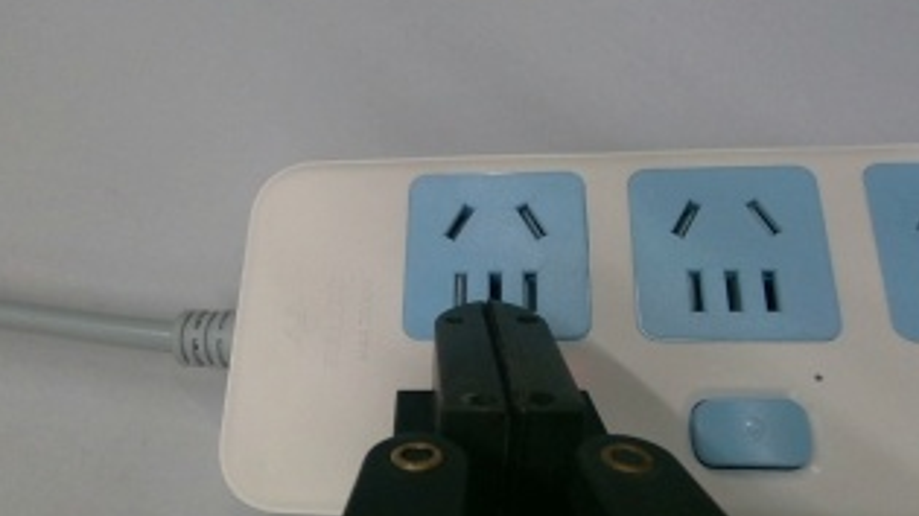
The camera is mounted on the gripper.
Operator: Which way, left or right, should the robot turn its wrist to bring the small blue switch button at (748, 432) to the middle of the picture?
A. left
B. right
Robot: B
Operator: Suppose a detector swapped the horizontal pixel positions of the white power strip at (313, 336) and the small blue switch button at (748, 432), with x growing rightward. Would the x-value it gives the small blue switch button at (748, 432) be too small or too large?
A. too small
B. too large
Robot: A
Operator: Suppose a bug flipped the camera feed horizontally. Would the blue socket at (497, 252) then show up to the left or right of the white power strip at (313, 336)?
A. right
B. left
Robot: B
